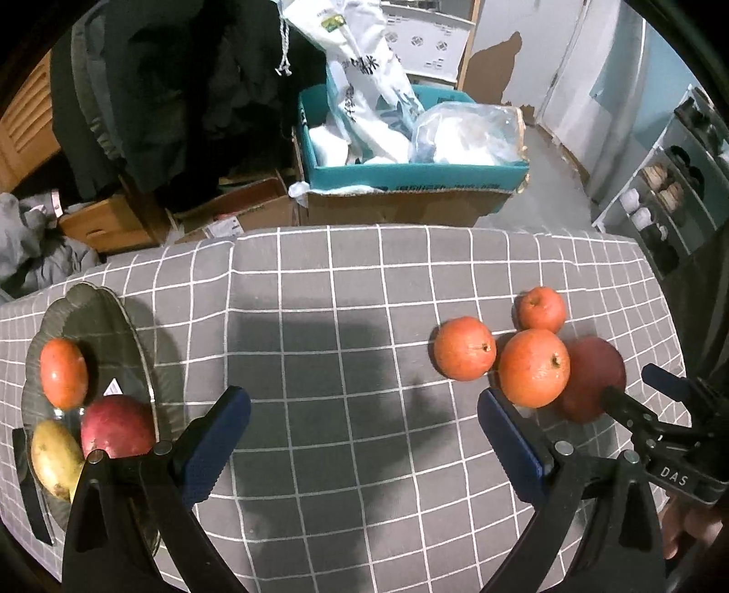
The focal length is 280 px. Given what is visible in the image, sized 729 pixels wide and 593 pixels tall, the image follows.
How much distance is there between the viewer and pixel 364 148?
0.372m

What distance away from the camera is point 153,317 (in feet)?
0.621

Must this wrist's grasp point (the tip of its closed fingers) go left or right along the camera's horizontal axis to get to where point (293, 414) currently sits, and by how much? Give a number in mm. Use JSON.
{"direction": "left", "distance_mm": 46}

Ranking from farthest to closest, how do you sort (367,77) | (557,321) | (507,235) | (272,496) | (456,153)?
(456,153) > (367,77) > (507,235) > (557,321) > (272,496)

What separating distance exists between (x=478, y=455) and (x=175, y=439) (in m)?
0.228

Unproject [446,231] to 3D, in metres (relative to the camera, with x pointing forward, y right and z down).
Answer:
(0.226, 0.072, -0.065)

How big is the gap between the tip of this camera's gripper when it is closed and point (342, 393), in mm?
63

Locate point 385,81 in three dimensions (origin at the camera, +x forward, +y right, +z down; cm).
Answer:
(29.4, 3.1, -31.3)

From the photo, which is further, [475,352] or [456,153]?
[456,153]

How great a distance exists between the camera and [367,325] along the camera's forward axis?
0.691 feet

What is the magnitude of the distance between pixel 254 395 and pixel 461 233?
0.207 m

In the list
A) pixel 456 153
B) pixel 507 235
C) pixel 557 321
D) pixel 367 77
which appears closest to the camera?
pixel 557 321

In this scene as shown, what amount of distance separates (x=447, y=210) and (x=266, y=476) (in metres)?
0.428

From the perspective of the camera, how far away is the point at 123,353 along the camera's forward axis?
0.579 feet

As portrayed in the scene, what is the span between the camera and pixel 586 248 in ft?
0.863

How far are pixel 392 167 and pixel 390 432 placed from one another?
298 millimetres

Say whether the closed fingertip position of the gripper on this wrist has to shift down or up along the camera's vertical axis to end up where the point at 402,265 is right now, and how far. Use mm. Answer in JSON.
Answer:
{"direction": "up", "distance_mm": 69}

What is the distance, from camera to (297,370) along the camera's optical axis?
186 millimetres

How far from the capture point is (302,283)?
8.30 inches

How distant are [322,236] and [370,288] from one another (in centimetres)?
5.7

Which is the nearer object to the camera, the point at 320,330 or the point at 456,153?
the point at 320,330

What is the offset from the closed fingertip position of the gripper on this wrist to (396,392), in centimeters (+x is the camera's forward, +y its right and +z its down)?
(6.4, 2.5, 2.6)

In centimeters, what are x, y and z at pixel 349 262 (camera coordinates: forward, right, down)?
(22.0, -1.0, -3.6)

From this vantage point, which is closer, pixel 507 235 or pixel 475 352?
pixel 475 352

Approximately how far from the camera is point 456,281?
0.231 metres

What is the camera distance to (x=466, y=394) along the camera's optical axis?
7.96 inches

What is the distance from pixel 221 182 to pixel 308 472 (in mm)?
705
